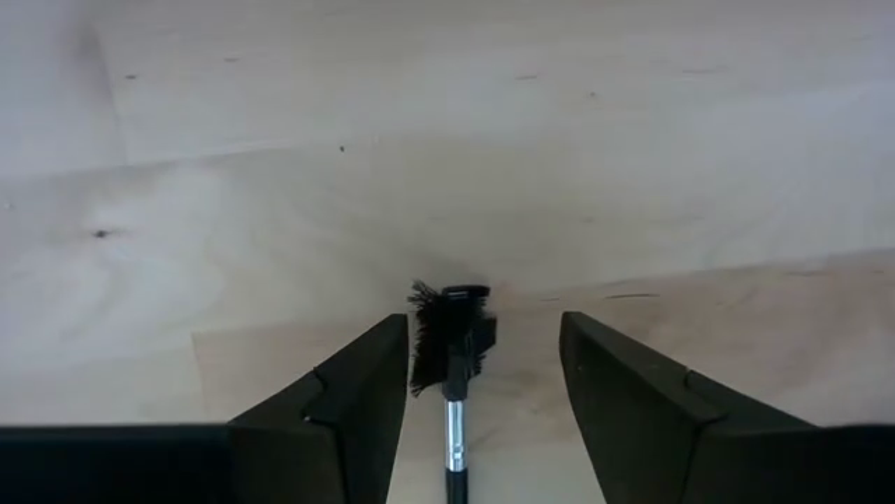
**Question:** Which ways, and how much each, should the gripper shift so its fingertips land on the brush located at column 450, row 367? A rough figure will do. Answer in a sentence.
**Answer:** Head 1 centimetre to the left, 1 centimetre down and 0 centimetres forward.

